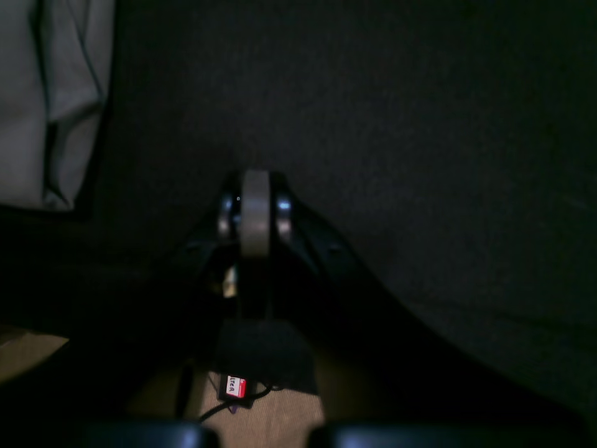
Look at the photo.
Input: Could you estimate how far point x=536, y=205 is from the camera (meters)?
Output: Approximately 0.156m.
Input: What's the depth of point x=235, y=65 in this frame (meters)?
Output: Approximately 0.161m.
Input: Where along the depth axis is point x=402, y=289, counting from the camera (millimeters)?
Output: Approximately 163mm.
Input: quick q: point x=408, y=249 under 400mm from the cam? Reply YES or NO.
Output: YES.
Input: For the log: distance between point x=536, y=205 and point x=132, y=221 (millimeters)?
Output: Approximately 189mm.
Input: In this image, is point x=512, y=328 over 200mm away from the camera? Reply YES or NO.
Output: NO.
